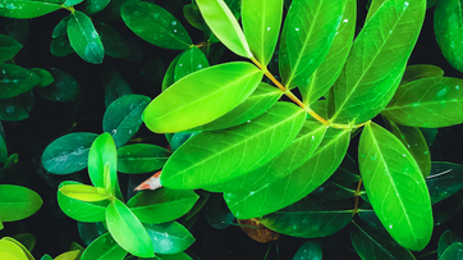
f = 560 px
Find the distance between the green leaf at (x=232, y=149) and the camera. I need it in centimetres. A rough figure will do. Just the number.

25

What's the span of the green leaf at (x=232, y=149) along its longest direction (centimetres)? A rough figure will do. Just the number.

7

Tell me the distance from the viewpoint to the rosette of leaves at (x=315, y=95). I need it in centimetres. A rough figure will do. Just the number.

26

